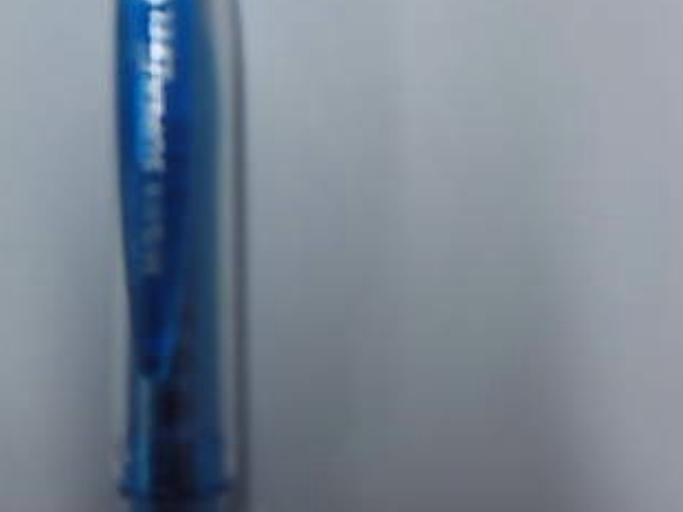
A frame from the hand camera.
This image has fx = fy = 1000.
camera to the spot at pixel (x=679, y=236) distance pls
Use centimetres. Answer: It's about 11.5 centimetres away.
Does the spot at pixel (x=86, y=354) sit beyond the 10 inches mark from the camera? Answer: no
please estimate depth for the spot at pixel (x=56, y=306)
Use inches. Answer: The depth is 4.4 inches.
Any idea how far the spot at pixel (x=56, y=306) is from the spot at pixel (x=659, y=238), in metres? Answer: Around 0.068 metres.
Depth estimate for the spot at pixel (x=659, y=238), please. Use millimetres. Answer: That's 115 millimetres.
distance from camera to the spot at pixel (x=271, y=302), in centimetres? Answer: Close to 11.2 centimetres.
